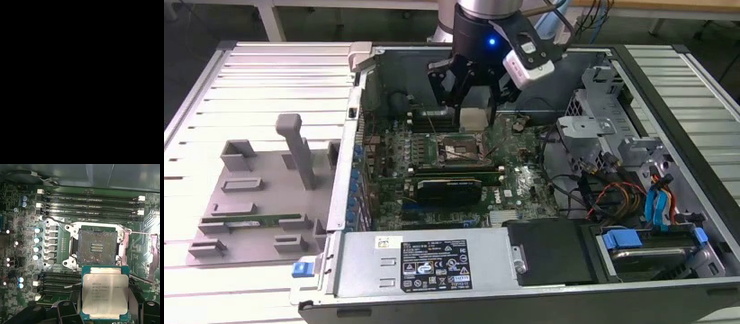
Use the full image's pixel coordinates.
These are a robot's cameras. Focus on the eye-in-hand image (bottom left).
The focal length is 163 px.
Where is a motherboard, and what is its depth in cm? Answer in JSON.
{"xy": [10, 198], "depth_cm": 25.6}
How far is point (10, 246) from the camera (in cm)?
25.6
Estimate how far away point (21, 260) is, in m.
0.257
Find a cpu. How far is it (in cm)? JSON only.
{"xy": [105, 296], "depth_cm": 14.6}
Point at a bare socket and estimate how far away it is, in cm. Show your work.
Pixel: (96, 247)
Endpoints: (69, 245), (126, 249)
Apparent size = sqrt((126 - 69)^2 + (249 - 245)^2) = 57 px
Real size ≈ 8.7 cm
Depth = focal length * real size / apparent size = 163 * 8.7 / 57 = 24.9 cm
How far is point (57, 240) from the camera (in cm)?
25.6
